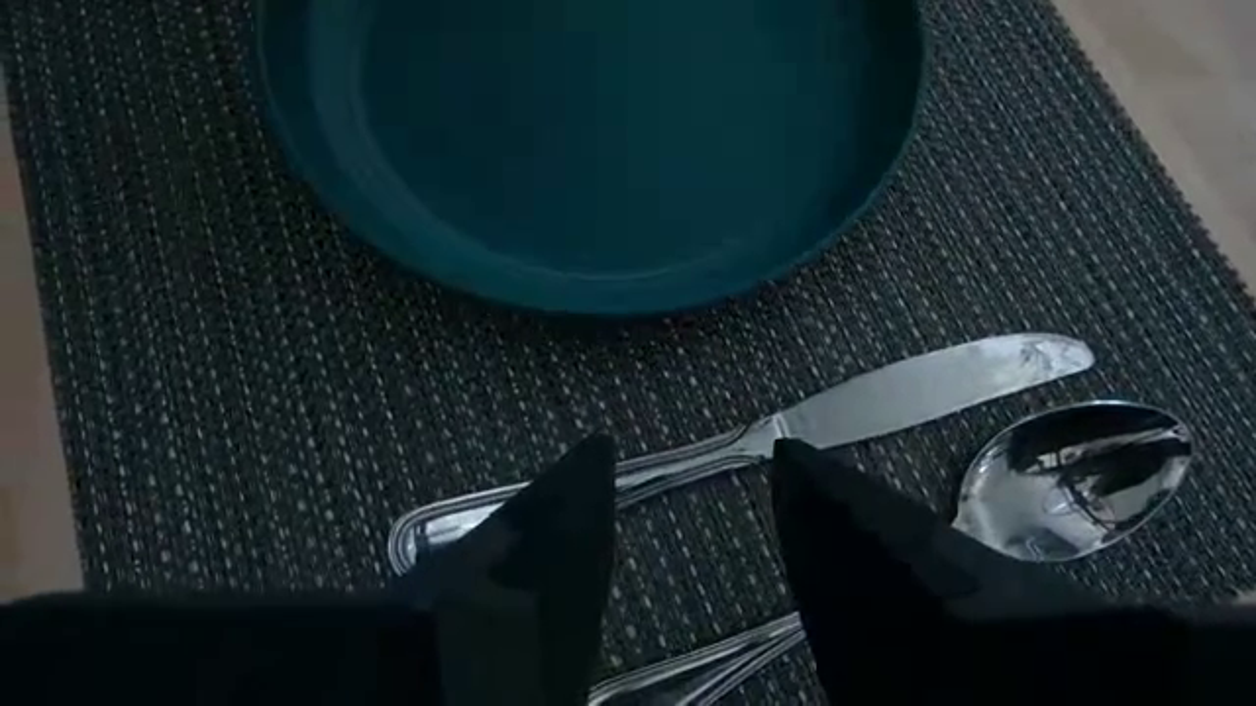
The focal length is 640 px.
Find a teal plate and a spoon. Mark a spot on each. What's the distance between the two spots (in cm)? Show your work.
Teal plate: at (595, 155), depth: about 21.0 cm
Spoon: at (1070, 479), depth: about 17.2 cm
Offset across the image: about 16.5 cm
Depth offset = 21.0 - 17.2 = 3.8 cm
Straight-line distance = sqrt(offset across the image^2 + depth offset^2) = sqrt(16.5^2 + 3.8^2) = 16.9 cm
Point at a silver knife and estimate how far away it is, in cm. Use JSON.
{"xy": [962, 375], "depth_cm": 19.8}
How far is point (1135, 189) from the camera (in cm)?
22.8
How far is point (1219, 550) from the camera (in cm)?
18.6
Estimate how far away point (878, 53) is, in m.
0.215
